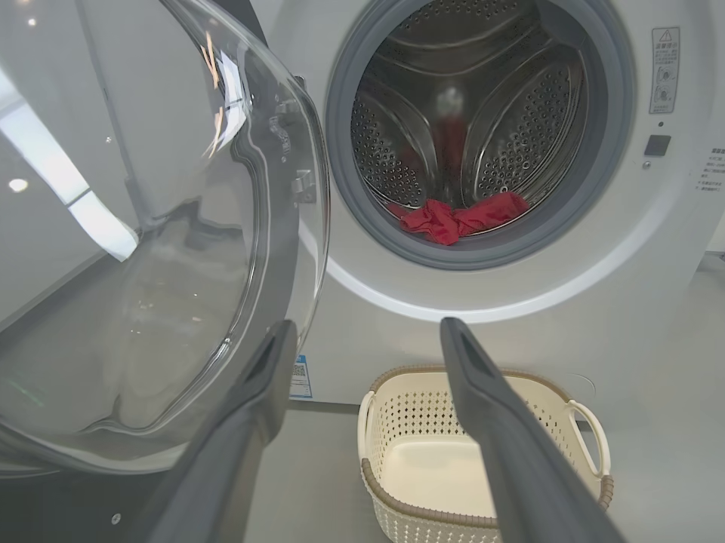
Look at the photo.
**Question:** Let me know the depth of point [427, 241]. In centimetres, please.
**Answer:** I'd estimate 50.1 centimetres.

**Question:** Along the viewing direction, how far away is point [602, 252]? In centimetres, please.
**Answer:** 45.8 centimetres from the camera.

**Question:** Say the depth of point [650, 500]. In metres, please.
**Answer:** Its depth is about 0.547 metres.

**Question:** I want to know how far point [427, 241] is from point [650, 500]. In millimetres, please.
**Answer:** It's about 548 millimetres.

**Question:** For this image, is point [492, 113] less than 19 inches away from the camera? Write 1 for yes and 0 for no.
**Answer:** 0

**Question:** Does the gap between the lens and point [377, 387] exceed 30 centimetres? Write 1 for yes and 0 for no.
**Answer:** 1

